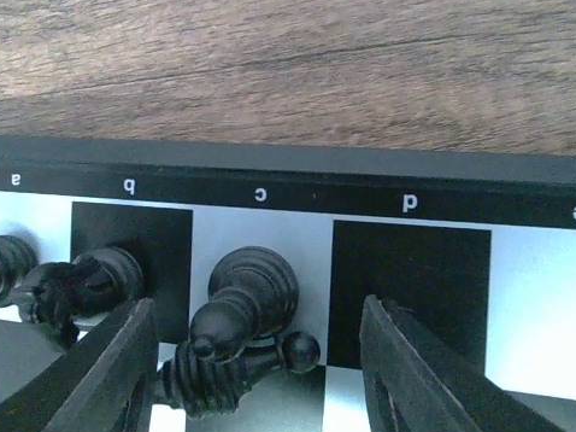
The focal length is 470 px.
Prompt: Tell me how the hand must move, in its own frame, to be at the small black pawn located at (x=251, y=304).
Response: 1 millimetre to the left, then 12 millimetres up, then 6 millimetres back

